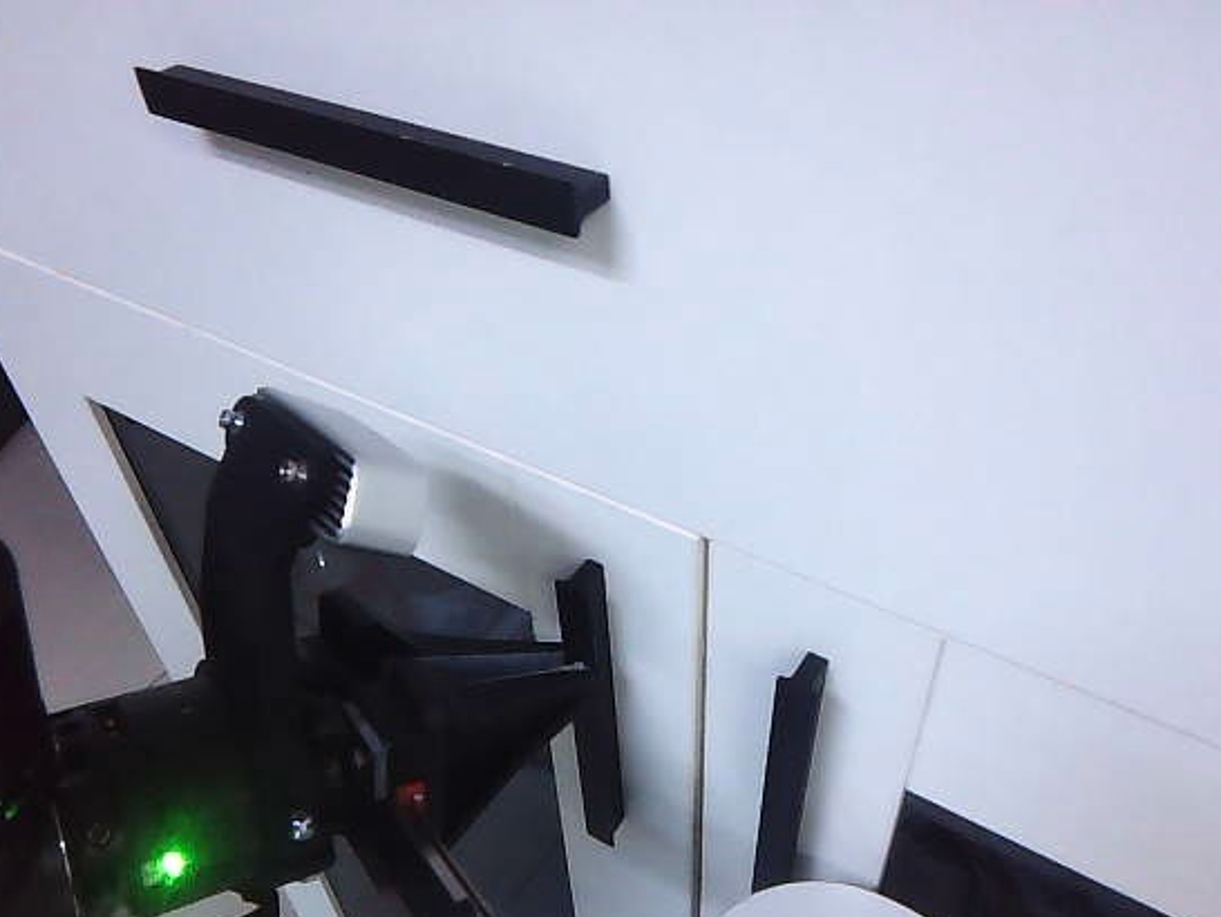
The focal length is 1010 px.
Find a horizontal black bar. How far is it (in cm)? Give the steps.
Location: (379, 153)
Opposite edges: (361, 175), (377, 114)
Apparent span = sqrt((377 - 361)^2 + (175 - 114)^2) = 63 px
Actual span: about 1.5 cm
Distance from the camera = focal length * actual span / apparent span = 1010 * 1.5 / 63 = 24.0 cm
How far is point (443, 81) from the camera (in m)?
0.23
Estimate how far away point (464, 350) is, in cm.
29.1
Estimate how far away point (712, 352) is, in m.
0.24
